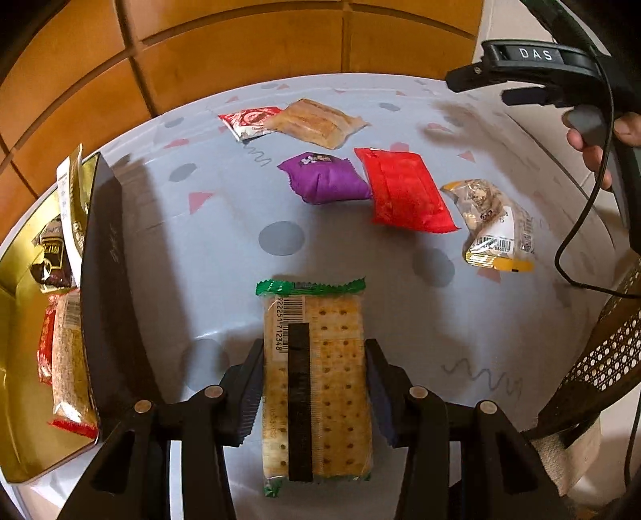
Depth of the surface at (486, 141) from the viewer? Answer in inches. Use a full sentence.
Measured from the camera, the surface at (486, 141) is 10in away.

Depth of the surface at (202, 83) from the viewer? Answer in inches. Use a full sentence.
Measured from the camera, the surface at (202, 83) is 12in away.

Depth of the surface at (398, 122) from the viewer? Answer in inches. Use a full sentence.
Measured from the camera, the surface at (398, 122) is 10in away.

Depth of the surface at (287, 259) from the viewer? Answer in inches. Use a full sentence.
Measured from the camera, the surface at (287, 259) is 6in away.

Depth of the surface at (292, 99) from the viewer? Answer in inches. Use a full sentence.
Measured from the camera, the surface at (292, 99) is 11in away.

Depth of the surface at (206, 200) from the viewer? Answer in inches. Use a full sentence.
Measured from the camera, the surface at (206, 200) is 7in away.

